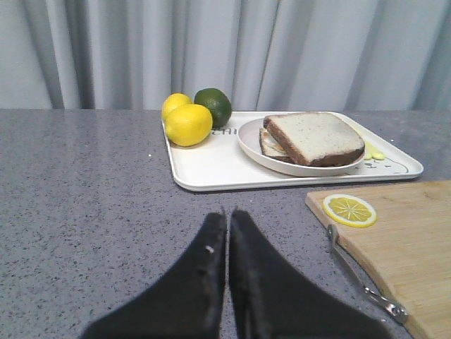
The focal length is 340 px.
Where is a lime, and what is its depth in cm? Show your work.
Location: (213, 106)
Opposite edges: (203, 89), (227, 122)
Size in pixels = √((227 − 203)² + (122 − 89)²) = 41 px
Actual size ≈ 7.2 cm
Distance = focal length × actual size / size in pixels = 340 × 7.2 / 41 = 59.7 cm
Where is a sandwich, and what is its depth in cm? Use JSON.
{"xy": [310, 139], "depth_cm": 49.3}
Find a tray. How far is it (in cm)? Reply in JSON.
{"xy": [211, 166], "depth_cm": 49.2}
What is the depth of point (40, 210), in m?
0.376
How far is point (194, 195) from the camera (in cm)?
42.6
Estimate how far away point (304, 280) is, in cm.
7.5
